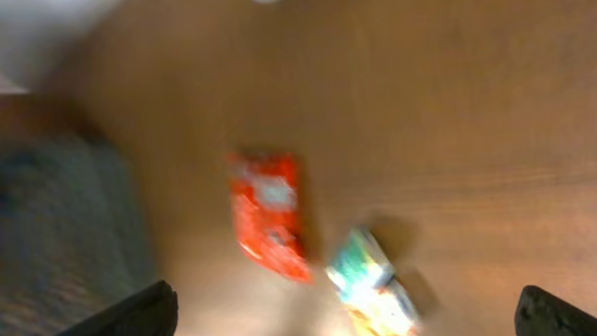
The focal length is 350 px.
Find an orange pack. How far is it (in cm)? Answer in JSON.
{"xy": [264, 181], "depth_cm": 46.3}
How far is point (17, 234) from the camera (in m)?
0.52
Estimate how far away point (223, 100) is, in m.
0.49
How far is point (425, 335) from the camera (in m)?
0.41
